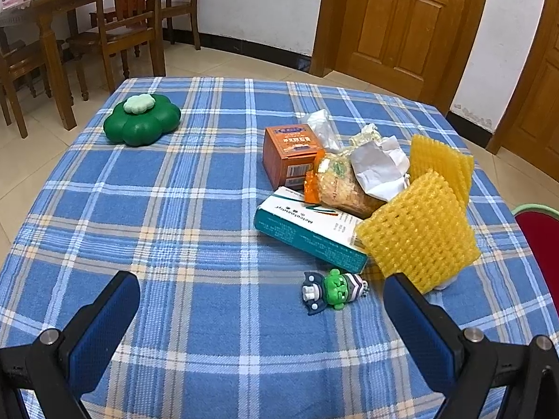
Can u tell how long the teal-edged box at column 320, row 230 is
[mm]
Around 84 mm
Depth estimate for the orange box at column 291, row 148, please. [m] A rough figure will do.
Around 0.25 m
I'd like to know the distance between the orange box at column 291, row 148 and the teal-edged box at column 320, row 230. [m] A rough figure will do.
Around 0.08 m
